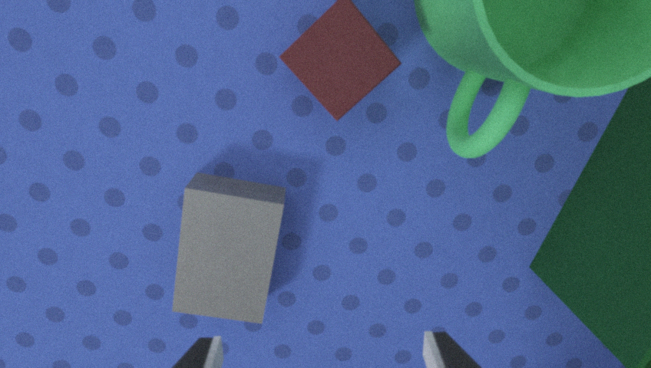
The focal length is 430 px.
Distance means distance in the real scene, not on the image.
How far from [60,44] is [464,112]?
0.202 metres

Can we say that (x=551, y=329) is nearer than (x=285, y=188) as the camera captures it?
No

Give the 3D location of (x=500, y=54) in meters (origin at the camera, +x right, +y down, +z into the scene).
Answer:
(0.061, -0.045, 0.150)

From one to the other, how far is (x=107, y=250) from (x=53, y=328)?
0.223ft

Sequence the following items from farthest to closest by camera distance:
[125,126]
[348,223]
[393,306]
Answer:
[393,306]
[348,223]
[125,126]

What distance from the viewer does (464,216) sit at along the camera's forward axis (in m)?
0.256

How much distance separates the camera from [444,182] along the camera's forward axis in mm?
248

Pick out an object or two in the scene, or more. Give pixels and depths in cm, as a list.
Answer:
- cube [340,58]: 18.6 cm
- block [226,247]: 22.7 cm
- mug [541,46]: 22.1 cm

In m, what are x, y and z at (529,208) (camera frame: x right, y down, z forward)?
(0.122, 0.014, 0.256)

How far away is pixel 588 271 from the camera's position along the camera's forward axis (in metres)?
0.224

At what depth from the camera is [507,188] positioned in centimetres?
25.1

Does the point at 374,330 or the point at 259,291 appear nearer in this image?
the point at 259,291

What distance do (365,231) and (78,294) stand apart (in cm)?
17.8

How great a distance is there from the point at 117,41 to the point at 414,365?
0.266m

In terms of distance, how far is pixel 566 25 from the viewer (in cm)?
21.9

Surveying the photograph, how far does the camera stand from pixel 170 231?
9.84 inches

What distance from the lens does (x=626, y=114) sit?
0.756 feet

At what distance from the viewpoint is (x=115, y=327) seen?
27.0 cm
